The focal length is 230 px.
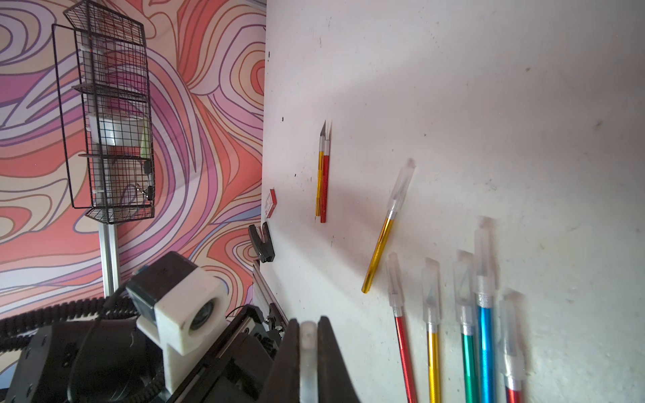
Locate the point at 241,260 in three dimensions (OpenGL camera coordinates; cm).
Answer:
(-22.7, -17.7, -73.0)

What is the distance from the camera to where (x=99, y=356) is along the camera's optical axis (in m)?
0.165

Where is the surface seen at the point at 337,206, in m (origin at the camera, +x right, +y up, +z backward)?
(0.037, -0.007, -0.321)

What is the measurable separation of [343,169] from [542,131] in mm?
198

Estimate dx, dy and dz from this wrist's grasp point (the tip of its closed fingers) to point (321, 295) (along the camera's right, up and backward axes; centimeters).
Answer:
(1.5, -9.0, -26.8)

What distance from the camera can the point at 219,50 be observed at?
1.991ft

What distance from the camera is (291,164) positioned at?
0.462 metres

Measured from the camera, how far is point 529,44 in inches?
5.33

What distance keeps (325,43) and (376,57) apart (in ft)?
0.425

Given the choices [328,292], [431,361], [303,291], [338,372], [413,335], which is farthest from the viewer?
[303,291]

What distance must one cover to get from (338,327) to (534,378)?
222 millimetres

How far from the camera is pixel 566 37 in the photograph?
12.3 cm

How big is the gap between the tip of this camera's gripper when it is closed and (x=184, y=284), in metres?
0.082

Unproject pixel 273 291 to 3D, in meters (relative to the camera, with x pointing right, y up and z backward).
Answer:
(-0.097, -0.216, -0.581)

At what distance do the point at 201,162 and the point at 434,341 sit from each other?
0.642 metres

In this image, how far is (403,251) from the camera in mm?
221

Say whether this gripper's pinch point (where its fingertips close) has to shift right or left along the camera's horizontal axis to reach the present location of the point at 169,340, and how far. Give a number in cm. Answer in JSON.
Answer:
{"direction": "left", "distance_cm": 8.1}

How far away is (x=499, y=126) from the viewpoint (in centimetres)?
15.0

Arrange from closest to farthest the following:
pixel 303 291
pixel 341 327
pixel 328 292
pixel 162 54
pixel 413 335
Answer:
pixel 413 335 < pixel 341 327 < pixel 328 292 < pixel 303 291 < pixel 162 54

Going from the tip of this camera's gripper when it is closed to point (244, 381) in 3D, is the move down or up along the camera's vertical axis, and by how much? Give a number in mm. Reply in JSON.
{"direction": "down", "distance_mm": 68}

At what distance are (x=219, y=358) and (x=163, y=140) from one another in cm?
58.7

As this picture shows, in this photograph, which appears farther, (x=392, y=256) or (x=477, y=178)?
(x=392, y=256)

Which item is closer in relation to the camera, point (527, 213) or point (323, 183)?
point (527, 213)

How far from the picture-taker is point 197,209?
2.136ft

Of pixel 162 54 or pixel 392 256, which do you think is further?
pixel 162 54

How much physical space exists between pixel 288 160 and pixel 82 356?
15.07 inches

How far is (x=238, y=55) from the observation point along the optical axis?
62.8 cm
